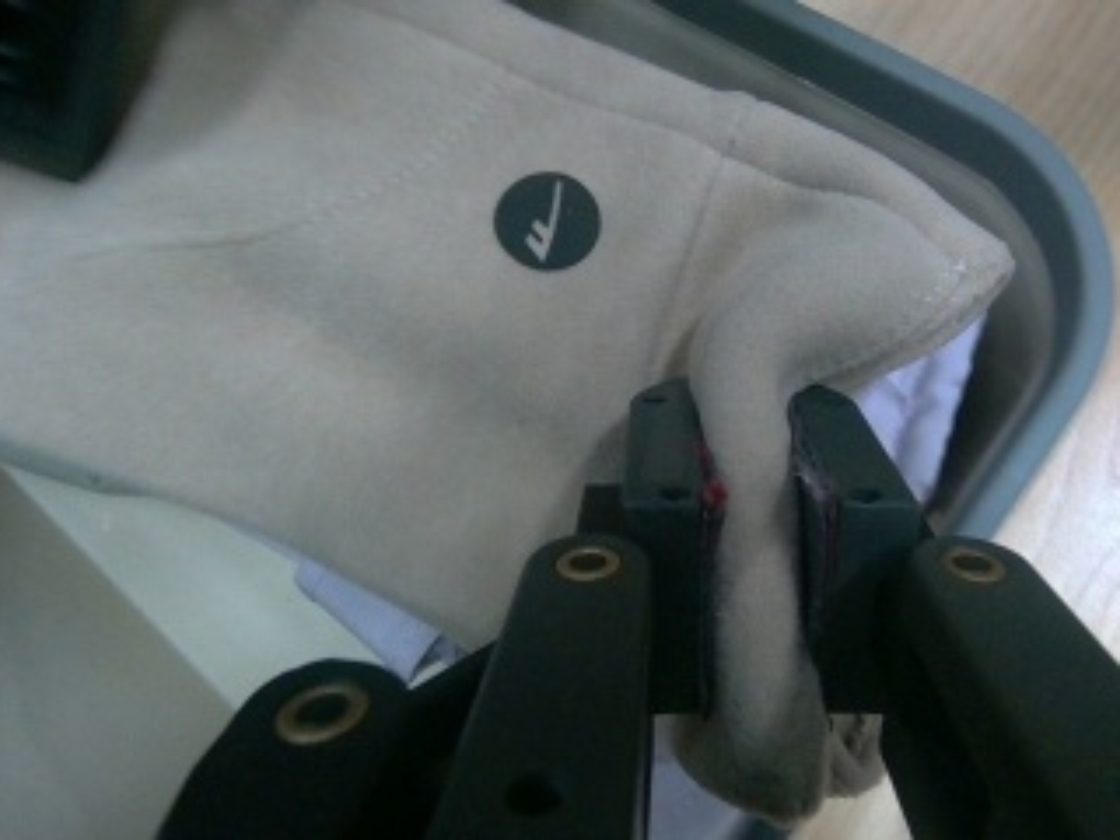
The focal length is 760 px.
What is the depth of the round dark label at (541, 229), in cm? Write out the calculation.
Physical span ≈ 1.7 cm
Edges: (515, 256), (582, 189)
Span in pixels = √((582 - 515)² + (256 - 189)²) = 95 px
Depth = focal length · physical span / span in pixels = 760 · 1.7 / 95 = 13.6 cm
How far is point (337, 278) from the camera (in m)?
0.146
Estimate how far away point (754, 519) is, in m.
0.087
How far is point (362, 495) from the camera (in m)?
0.141
